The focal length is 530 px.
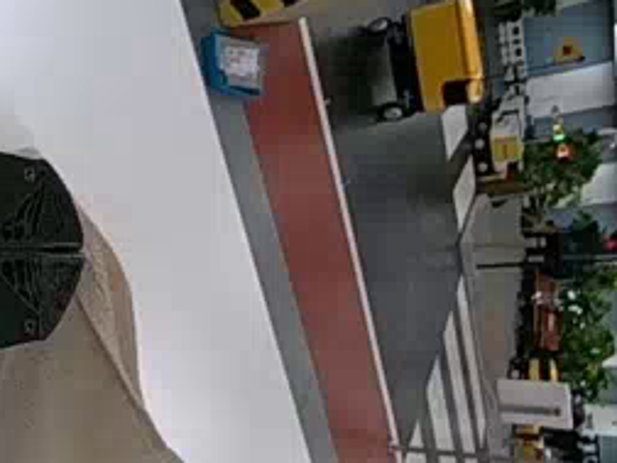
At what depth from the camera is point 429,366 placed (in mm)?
4939

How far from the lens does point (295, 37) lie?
9.556 ft

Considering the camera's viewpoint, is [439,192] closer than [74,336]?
No

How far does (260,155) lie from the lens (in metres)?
2.433

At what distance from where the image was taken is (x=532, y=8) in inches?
515.15

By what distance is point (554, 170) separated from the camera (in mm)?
9060

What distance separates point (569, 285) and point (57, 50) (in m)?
13.795

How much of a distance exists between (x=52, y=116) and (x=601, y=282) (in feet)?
45.687

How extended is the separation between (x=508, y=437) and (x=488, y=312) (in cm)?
196.4

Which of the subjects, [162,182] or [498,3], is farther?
[498,3]

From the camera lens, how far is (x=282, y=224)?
2572mm

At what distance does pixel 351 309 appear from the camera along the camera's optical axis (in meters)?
3.283

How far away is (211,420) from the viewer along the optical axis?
579 mm

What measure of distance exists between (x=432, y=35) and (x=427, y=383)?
9.445 feet

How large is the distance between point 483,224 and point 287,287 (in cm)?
650.2

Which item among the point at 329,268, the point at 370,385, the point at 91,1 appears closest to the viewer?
the point at 91,1

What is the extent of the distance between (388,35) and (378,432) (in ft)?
9.414

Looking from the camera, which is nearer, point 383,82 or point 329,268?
point 329,268

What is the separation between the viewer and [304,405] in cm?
259.4

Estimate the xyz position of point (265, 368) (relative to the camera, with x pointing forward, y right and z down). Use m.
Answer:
(0.696, -0.058, 0.182)

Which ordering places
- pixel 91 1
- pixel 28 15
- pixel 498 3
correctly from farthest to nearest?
pixel 498 3
pixel 91 1
pixel 28 15

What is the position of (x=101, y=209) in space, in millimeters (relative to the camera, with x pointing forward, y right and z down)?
(465, -187, -20)

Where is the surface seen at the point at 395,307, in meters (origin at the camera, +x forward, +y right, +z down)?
(4.148, 0.658, 0.588)
